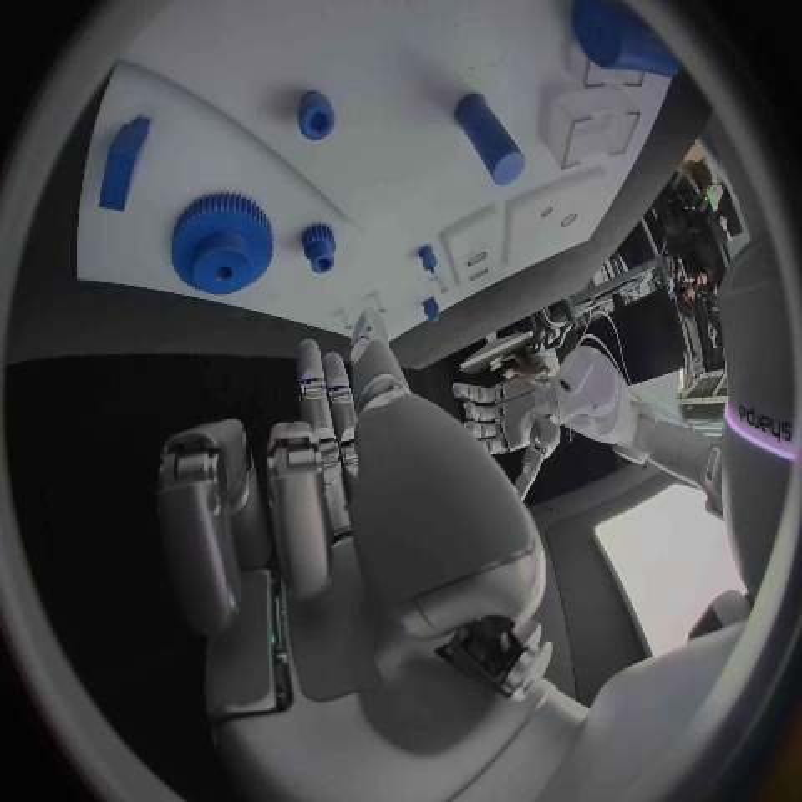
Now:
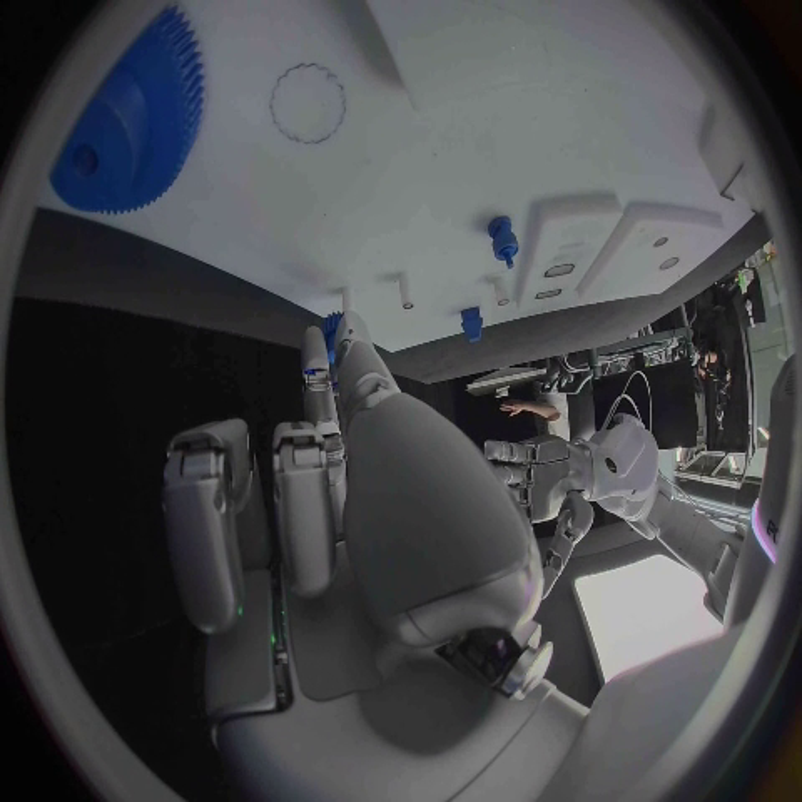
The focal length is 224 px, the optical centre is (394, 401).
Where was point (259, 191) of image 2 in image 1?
[295, 273]
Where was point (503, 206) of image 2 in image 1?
[423, 241]
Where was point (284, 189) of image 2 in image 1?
[308, 270]
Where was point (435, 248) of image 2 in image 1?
[390, 274]
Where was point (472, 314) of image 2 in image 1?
[430, 304]
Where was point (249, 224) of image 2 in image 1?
[289, 289]
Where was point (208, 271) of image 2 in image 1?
[258, 317]
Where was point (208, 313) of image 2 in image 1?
[252, 345]
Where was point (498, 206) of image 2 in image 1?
[420, 242]
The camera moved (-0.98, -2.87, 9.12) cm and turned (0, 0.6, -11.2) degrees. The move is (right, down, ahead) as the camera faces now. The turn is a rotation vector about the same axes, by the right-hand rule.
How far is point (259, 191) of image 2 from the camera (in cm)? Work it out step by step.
Match in image 1: (295, 273)
Lens distortion: too large to triangulate
Depth ≈ 6.3 cm
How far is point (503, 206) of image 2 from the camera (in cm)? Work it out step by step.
Match in image 1: (423, 241)
Lens distortion: too large to triangulate
Depth ≈ 8.8 cm
